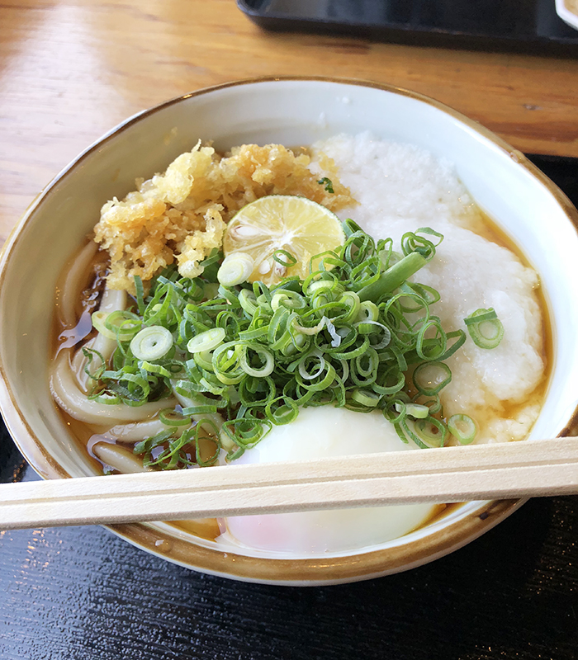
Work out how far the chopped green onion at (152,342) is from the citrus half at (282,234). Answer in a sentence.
I get 0.053 m.
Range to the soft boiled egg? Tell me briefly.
About 0.168 m.
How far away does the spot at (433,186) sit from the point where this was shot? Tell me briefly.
About 0.226 m.
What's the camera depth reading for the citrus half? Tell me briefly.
Somewhere near 0.208 m.
